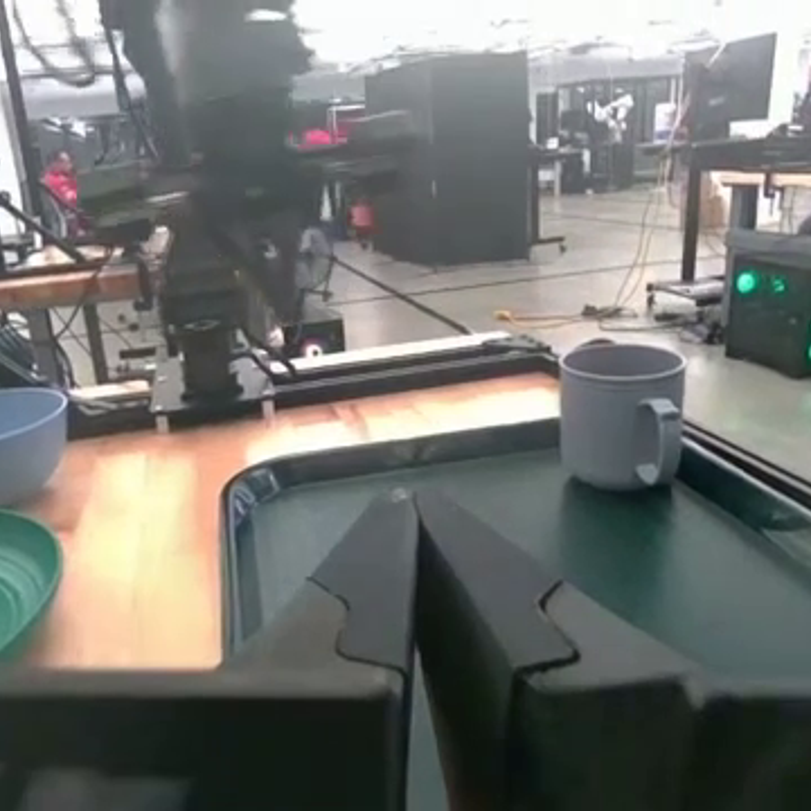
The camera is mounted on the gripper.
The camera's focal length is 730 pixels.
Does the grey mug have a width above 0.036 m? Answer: yes
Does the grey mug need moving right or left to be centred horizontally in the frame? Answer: left
